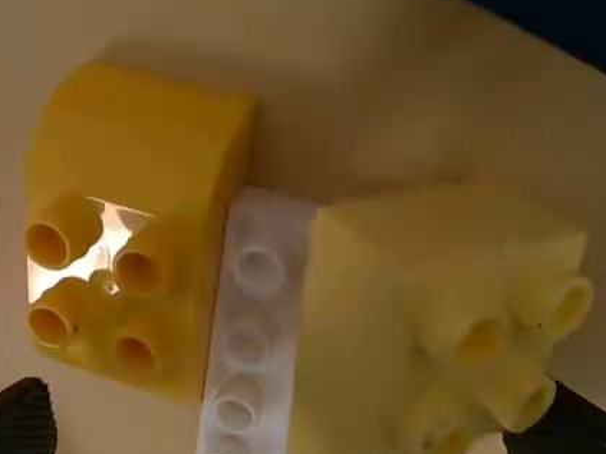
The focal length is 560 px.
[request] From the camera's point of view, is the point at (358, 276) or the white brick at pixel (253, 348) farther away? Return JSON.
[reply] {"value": "white brick at pixel (253, 348)"}
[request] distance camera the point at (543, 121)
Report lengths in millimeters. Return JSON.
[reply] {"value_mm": 86}
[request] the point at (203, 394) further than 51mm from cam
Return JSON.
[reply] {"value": true}
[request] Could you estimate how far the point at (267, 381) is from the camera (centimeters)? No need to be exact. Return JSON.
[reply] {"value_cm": 10}
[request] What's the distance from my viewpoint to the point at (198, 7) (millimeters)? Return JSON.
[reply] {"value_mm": 91}
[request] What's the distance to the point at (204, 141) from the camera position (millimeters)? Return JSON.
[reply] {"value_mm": 86}
